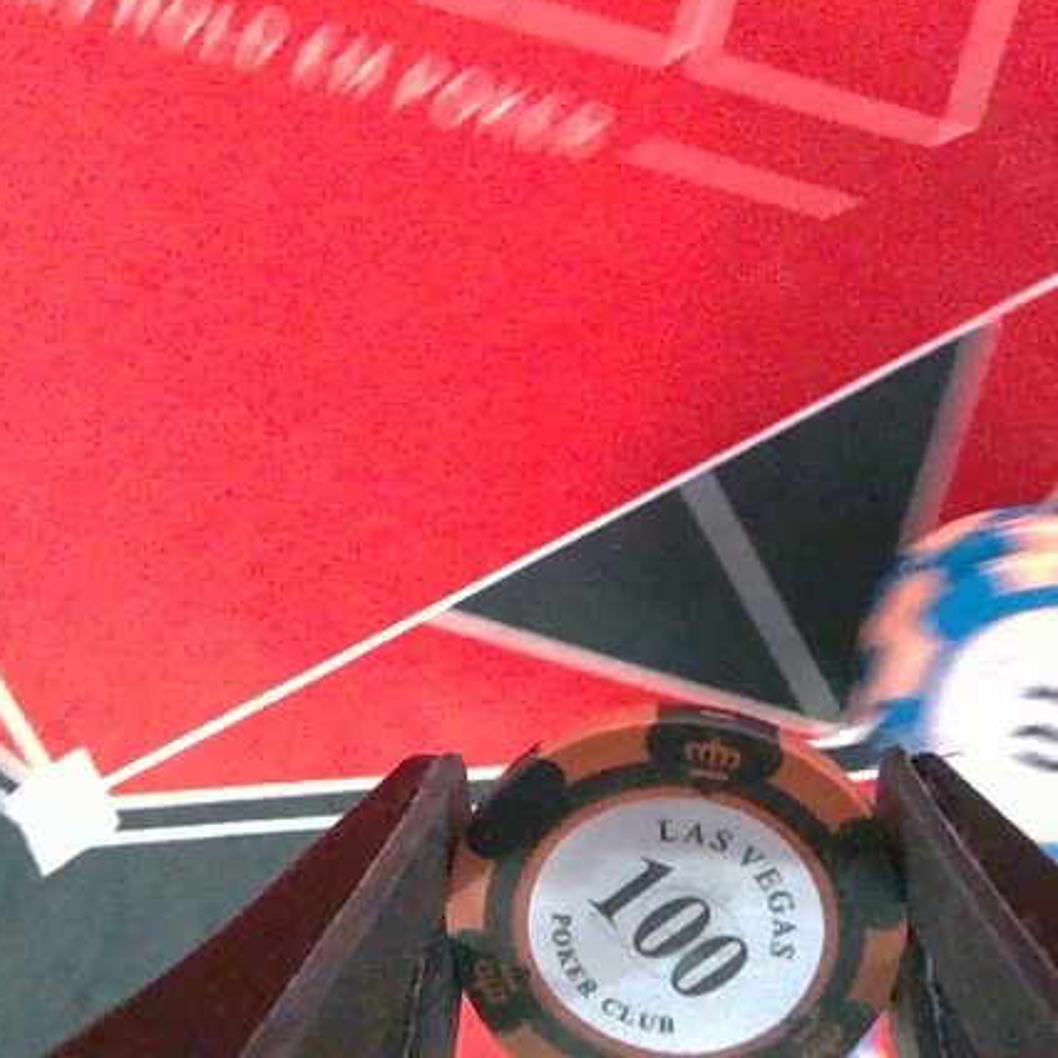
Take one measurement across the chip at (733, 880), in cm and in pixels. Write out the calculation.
Physical span ≈ 3.0 cm
Edges: (453, 880), (897, 880)
Span in pixels = 897 − 453 = 444 px
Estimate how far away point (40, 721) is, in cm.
13.5
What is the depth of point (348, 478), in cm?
13.1
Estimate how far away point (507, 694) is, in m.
0.133
